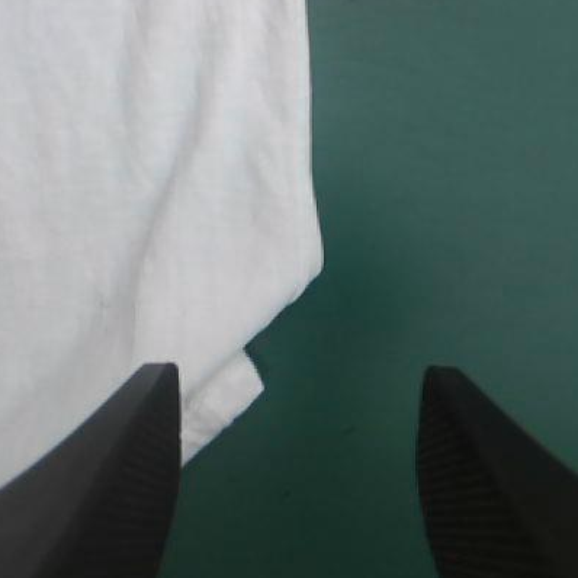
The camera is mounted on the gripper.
What's the range from the camera to the T-shirt seen at <47, 176>? [cm]
Answer: 24.8
Which way must you shift to be aligned with the T-shirt seen at <47, 176>: left or right?
Answer: left
